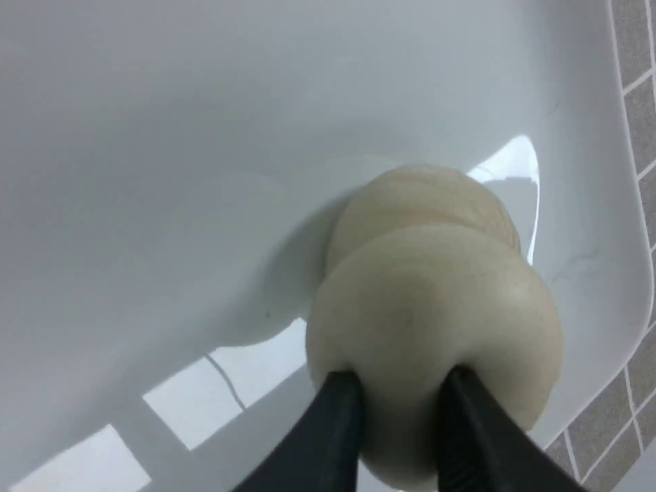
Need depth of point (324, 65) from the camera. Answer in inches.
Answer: Approximately 5.4 in.
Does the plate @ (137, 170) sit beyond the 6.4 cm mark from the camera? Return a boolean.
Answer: True
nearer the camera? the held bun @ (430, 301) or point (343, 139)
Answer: The held bun @ (430, 301).
